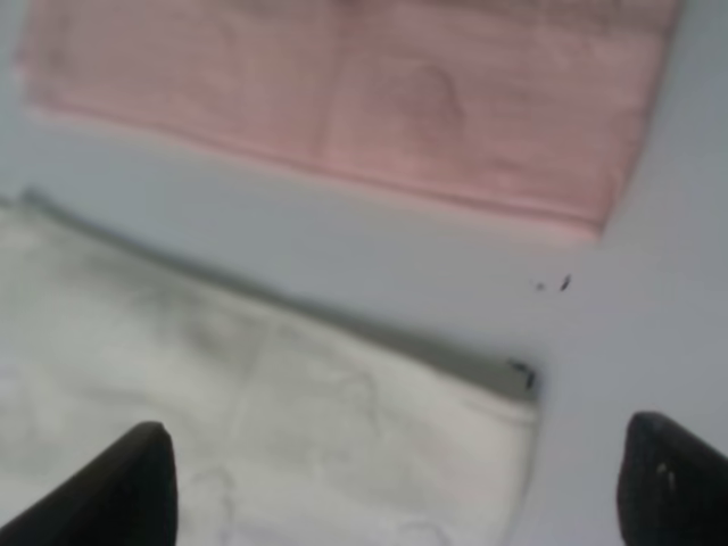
depth reading for the pink towel at x=375, y=90:
0.27 meters
the cream towel at x=250, y=398 observed depth:
0.28 meters
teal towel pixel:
not in frame
